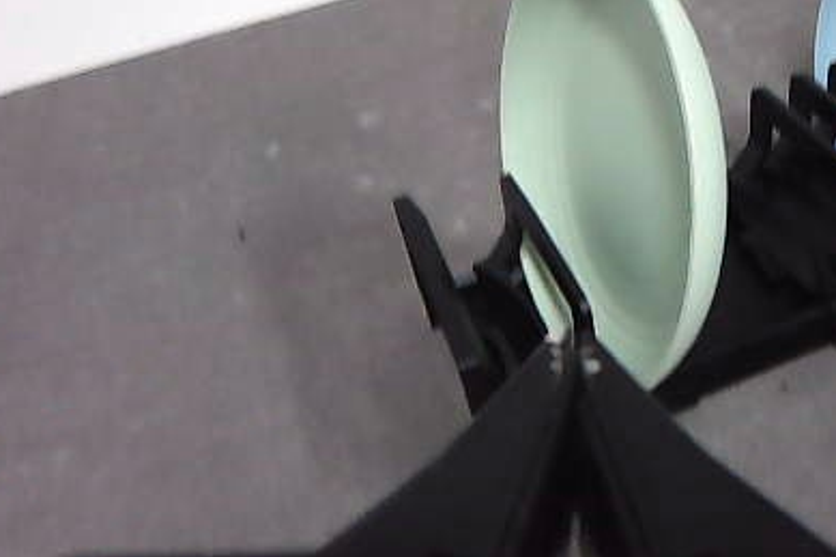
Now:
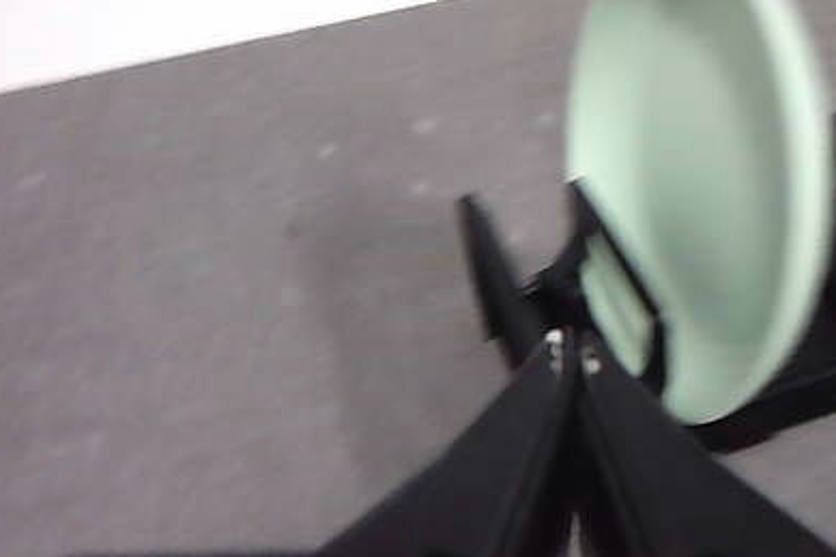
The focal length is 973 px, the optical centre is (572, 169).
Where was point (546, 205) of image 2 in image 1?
[486, 191]
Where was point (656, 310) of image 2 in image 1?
[575, 296]
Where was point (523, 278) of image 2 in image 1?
[465, 268]
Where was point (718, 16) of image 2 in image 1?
[624, 15]
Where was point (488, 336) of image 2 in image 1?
[431, 328]
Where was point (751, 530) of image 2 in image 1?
on the gripper
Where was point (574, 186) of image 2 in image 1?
[505, 180]
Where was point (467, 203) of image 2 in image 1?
[405, 201]
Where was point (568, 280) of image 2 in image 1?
[505, 268]
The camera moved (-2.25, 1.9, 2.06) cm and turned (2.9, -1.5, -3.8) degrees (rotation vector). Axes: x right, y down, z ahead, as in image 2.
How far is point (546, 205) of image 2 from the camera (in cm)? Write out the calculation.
In image 1: (486, 191)
Lens distortion: small
Corrected for the turn = (486, 191) rotated by (-2.9, 1.5, 3.8) degrees = (509, 235)
Parallax in x = 509 - 546 = -37 px
Pixels from centre = 509 - 572 = -63 px
Depth = (focal length × move right - pixels from centre × move ahead) / parallax = (973 × (-2.25) - (-63) × 2.06) / (-37) = (-2189.25 - (-129.78)) / (-37) = -2059.47 / (-37) = 55.7 cm
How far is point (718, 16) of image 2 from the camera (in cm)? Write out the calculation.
In image 1: (624, 15)
Lens distortion: small
Corrected for the turn = (624, 15) rotated by (-2.9, 1.5, 3.8) degrees = (658, 69)
Parallax in x = 658 - 718 = -60 px
Pixels from centre = 658 - 572 = 86 px
Depth = (focal length × move right - pixels from centre × move ahead) / parallax = (973 × (-2.25) - 86 × 2.06) / (-60) = (-2189.25 - 177.16) / (-60) = -2366.41 / (-60) = 39.4 cm
